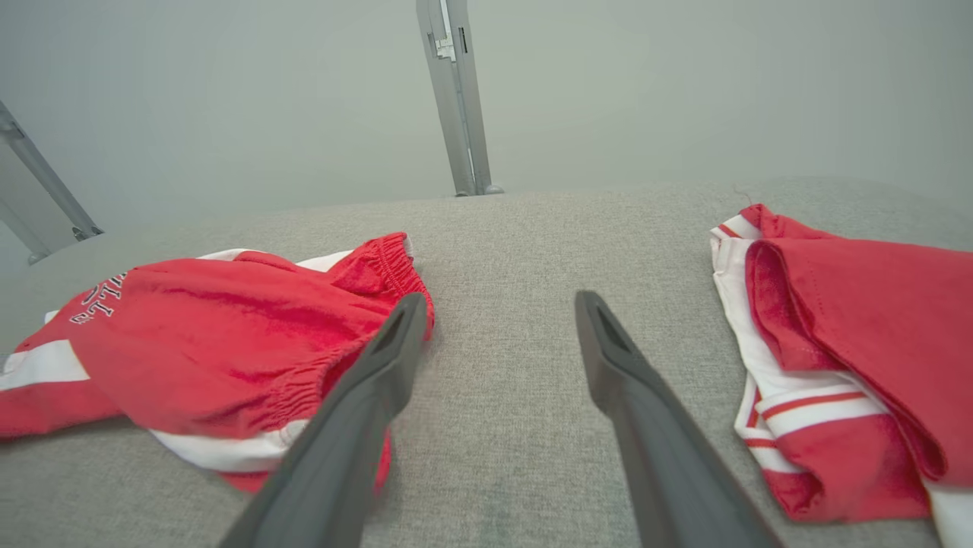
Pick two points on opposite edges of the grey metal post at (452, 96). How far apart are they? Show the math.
Physical span: about 7.3 cm
Edges: (435, 100), (478, 92)
Apparent span = sqrt((478 - 435)^2 + (100 - 92)^2) = 44 px
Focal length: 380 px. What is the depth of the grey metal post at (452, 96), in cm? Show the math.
Distance from the camera = focal length * physical span / apparent span = 380 * 7.3 / 44 = 63.0 cm
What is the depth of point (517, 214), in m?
0.35
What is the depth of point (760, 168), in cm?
62.6
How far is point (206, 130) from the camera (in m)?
0.72
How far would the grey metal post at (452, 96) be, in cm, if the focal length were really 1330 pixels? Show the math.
Distance from the camera = focal length * physical span / apparent span = 1330 * 7.3 / 44 = 220.7 cm
